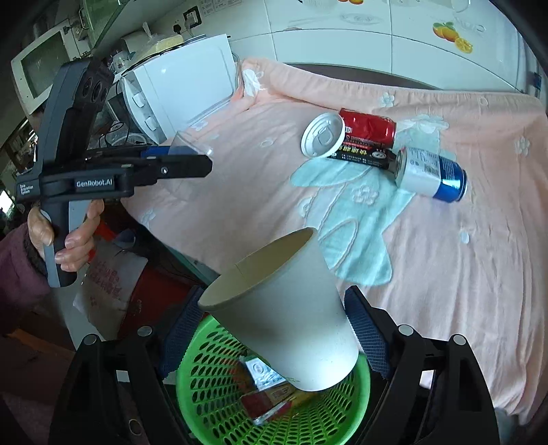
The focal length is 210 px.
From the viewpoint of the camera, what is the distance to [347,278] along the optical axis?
218 mm

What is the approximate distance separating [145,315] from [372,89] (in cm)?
87.9

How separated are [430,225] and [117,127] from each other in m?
0.842

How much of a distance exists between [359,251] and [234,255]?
14.9 centimetres

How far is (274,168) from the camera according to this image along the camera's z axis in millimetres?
346

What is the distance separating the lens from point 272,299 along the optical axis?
7.9 cm

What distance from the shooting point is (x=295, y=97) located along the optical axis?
48.3 cm

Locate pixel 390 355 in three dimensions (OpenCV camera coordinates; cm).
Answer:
(4.5, 4.7, 6.2)

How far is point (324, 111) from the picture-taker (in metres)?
0.451

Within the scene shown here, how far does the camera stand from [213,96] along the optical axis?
0.477 metres

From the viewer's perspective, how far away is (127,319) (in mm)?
472

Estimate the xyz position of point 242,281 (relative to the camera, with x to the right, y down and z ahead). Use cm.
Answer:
(-1.9, 2.9, 12.4)

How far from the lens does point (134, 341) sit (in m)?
0.062

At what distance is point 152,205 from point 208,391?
347mm

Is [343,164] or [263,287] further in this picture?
[343,164]

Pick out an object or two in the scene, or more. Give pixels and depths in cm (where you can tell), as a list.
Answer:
- white appliance (184,92): 40.6 cm
- white paper cup (287,315): 8.2 cm
- green mesh basket (205,370)

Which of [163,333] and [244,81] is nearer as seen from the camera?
[163,333]

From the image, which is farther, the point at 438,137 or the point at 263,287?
the point at 438,137
